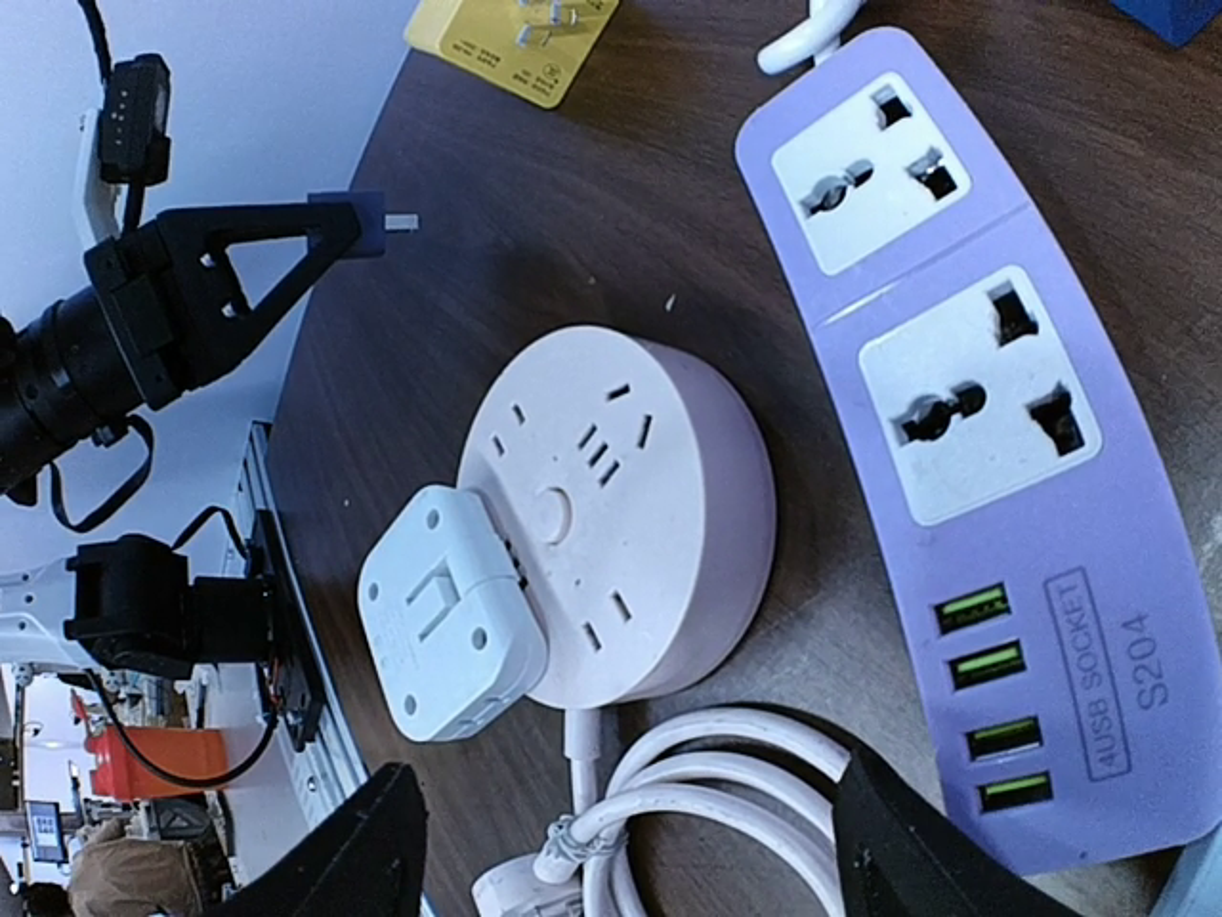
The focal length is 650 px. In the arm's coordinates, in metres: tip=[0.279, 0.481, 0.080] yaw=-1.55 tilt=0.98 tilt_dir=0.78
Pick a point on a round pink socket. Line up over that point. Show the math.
Round pink socket: at (611, 554)
Where the gripper would land: (817, 735)
Gap right in the image ≈ -0.037 m
Gap up in the image ≈ 0.044 m
Image right, in the arm's axes = (cos(yaw), sin(yaw)) = (cos(-1.55), sin(-1.55)) = (0.021, -1.000)
Image up, in the arm's axes = (-sin(yaw), cos(yaw)) = (1.000, 0.021)
Move = gap right × image right + gap up × image up = -0.037 × (0.021, -1.000) + 0.044 × (1.000, 0.021) = (0.043, 0.038) m
Target = tip + move = (0.279, 0.481) + (0.043, 0.038) = (0.322, 0.519) m
Length of the move = √(0.043² + 0.038²) = 0.057 m
Already lined up (within 0.02 m)? 0.057 ≥ 0.02, so no
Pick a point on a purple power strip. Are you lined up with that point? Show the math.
Purple power strip: at (974, 478)
Where the gripper would land: (817, 735)
Gap right in the image ≈ 0.047 m
Gap up in the image ≈ 0.048 m
Image right, in the arm's axes = (cos(yaw), sin(yaw)) = (cos(-1.55), sin(-1.55)) = (0.021, -1.000)
Image up, in the arm's axes = (-sin(yaw), cos(yaw)) = (1.000, 0.021)
Move = gap right × image right + gap up × image up = 0.047 × (0.021, -1.000) + 0.048 × (1.000, 0.021) = (0.049, -0.046) m
Target = tip + move = (0.279, 0.481) + (0.049, -0.046) = (0.328, 0.435) m
Length of the move = √(0.049² + (-0.046)²) = 0.067 m
Lined up (within 0.02 m)? 0.067 ≥ 0.02, so no
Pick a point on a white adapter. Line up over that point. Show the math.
White adapter: at (449, 631)
Where the gripper would land: (817, 735)
Gap right in the image ≈ -0.081 m
Gap up in the image ≈ 0.025 m
Image right, in the arm's axes = (cos(yaw), sin(yaw)) = (cos(-1.55), sin(-1.55)) = (0.021, -1.000)
Image up, in the arm's axes = (-sin(yaw), cos(yaw)) = (1.000, 0.021)
Move = gap right × image right + gap up × image up = -0.081 × (0.021, -1.000) + 0.025 × (1.000, 0.021) = (0.023, 0.082) m
Target = tip + move = (0.279, 0.481) + (0.023, 0.082) = (0.302, 0.563) m
Length of the move = √(0.023² + 0.082²) = 0.085 m
Already lined up (within 0.02 m)? 0.085 ≥ 0.02, so no
